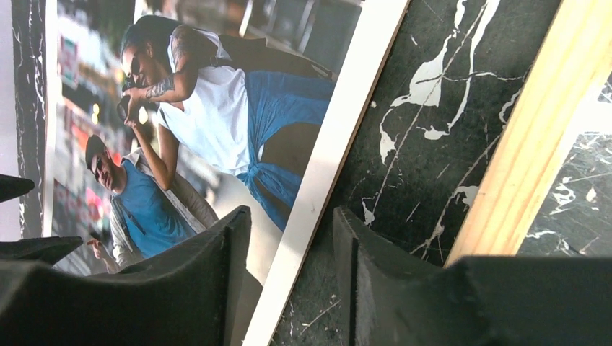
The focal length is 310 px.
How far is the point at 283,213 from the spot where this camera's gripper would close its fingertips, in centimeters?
2.0

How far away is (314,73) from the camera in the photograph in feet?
0.485

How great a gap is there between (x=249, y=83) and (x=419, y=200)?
4.18 inches

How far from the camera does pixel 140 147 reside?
0.760ft

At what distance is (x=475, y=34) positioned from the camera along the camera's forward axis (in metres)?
0.113

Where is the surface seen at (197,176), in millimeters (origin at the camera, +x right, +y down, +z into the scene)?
(-71, 0, 202)

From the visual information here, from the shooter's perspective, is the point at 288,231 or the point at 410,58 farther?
the point at 288,231

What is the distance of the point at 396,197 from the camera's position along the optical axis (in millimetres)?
137

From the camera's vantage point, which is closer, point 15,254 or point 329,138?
point 329,138

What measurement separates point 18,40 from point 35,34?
4.2 cm

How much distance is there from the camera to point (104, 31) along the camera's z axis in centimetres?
23.7

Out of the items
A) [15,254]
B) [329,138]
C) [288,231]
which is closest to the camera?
[329,138]

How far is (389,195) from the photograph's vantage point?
13.9 centimetres

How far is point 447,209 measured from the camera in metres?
0.127

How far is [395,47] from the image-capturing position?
129mm

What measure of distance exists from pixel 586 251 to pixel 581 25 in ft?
0.242

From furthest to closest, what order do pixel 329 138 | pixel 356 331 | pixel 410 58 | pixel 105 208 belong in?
pixel 105 208
pixel 329 138
pixel 410 58
pixel 356 331

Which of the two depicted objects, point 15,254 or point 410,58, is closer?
point 410,58

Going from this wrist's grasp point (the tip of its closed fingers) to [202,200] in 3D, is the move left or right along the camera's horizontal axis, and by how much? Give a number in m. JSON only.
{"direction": "left", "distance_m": 0.060}

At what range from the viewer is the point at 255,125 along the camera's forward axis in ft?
0.562

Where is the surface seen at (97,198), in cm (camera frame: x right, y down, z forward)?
(-18.8, 2.0, 27.9)

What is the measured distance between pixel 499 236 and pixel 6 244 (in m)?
0.313

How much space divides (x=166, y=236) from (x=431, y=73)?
0.205 m

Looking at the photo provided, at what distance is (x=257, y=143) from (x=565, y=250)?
5.58 inches

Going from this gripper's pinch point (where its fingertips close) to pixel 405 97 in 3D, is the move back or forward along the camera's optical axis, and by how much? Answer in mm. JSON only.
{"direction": "back", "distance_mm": 20}

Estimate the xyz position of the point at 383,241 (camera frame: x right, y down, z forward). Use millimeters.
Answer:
(24, 20, 97)

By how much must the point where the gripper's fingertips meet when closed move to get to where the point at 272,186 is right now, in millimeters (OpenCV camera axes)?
(-11, -12, 21)
